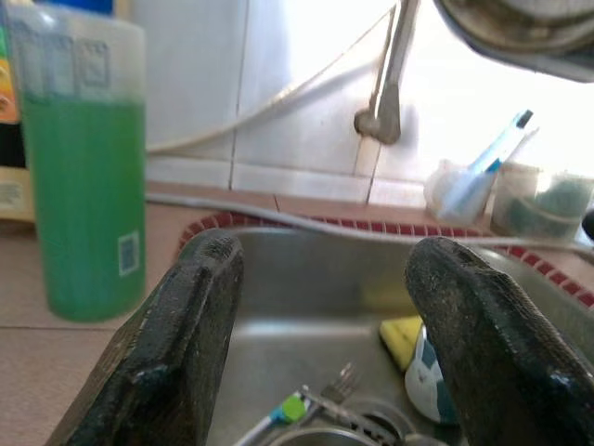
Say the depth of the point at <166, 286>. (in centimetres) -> 7.1 centimetres.
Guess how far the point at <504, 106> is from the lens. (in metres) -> 0.508 metres.
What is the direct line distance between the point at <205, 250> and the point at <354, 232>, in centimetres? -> 36.1 centimetres.
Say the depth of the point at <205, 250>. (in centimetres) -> 8.5 centimetres.
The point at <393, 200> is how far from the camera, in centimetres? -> 53.3 centimetres.
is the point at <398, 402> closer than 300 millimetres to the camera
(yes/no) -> No.
